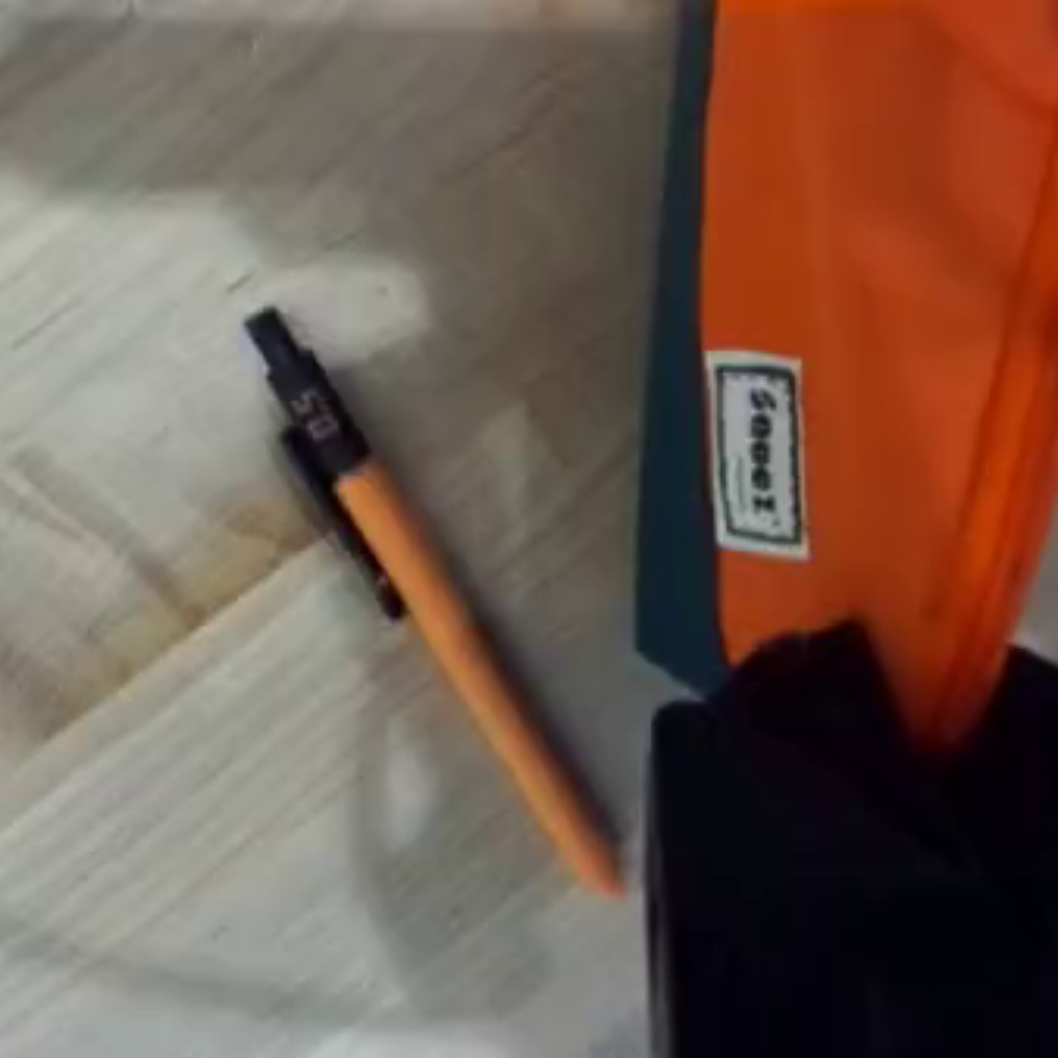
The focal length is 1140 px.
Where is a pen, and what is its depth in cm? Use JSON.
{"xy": [342, 480], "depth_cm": 21.9}
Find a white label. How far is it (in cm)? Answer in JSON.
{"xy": [752, 380], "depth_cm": 19.2}
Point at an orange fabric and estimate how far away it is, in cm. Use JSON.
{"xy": [934, 126], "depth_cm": 16.4}
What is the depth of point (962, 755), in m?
0.17
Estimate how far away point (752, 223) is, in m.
0.19
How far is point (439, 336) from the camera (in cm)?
22.6
